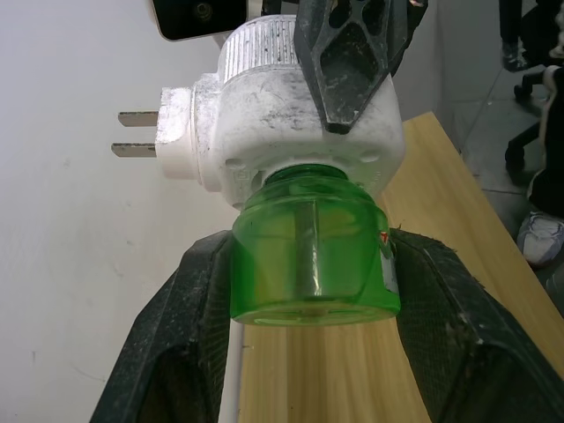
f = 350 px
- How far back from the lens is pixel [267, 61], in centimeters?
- 9.2 cm
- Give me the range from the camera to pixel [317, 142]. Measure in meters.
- 0.085 m
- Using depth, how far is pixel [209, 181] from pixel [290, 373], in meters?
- 0.298 m
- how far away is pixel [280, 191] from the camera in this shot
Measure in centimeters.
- 8.4 cm
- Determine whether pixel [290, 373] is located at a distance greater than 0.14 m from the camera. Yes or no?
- yes
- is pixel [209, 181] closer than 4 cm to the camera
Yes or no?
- no
